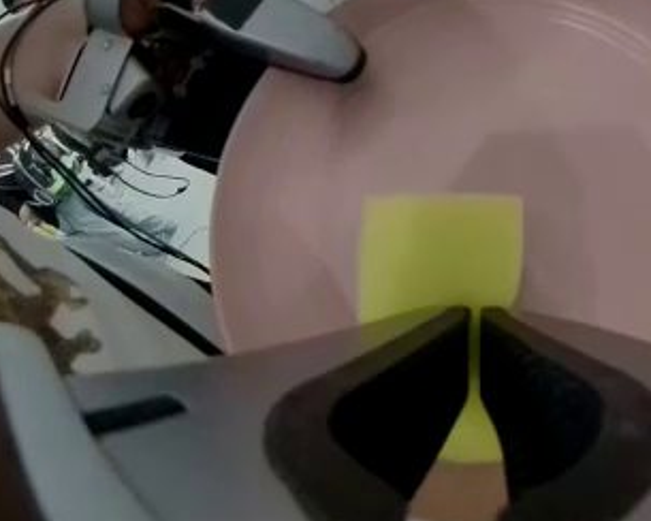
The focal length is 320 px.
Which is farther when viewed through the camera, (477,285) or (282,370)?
(477,285)

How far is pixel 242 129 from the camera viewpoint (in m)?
0.16

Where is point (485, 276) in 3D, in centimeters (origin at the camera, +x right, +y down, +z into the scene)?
(6.0, 0.9, 11.9)

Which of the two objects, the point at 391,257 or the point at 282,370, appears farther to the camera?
the point at 391,257

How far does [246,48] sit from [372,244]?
0.351 ft

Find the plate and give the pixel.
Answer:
[615, 137]

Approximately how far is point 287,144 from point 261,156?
0.047 feet

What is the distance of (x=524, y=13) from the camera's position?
0.10 metres

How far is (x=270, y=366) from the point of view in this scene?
3.45 inches

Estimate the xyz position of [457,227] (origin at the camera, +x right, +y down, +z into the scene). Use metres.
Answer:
(0.051, -0.011, 0.122)

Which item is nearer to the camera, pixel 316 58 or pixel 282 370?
pixel 282 370

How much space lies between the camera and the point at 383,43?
0.466 feet

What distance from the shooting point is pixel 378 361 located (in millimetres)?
84

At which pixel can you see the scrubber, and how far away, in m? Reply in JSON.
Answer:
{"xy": [445, 257], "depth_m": 0.125}

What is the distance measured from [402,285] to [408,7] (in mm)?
139

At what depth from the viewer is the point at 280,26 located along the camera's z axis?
0.13 metres

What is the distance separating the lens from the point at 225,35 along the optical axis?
13.1 cm

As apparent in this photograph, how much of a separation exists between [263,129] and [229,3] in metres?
0.06

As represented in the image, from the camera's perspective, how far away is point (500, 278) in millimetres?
116
